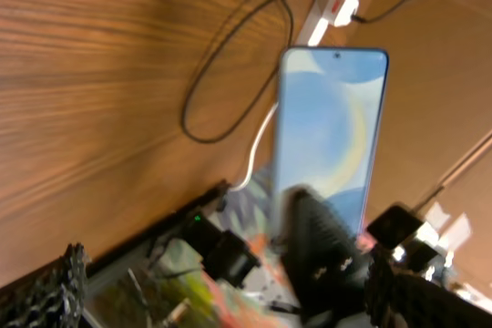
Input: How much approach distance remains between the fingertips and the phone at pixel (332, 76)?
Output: 13.4 centimeters forward.
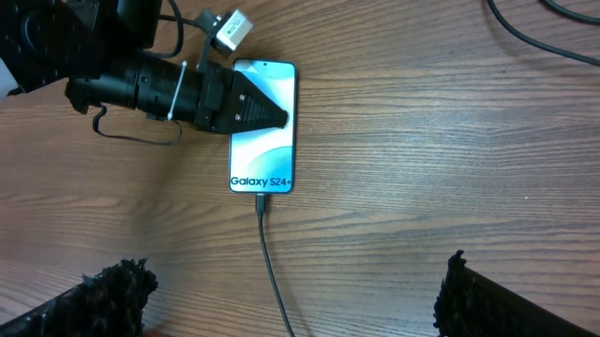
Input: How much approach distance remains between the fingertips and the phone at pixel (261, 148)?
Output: 26.9 centimeters forward.
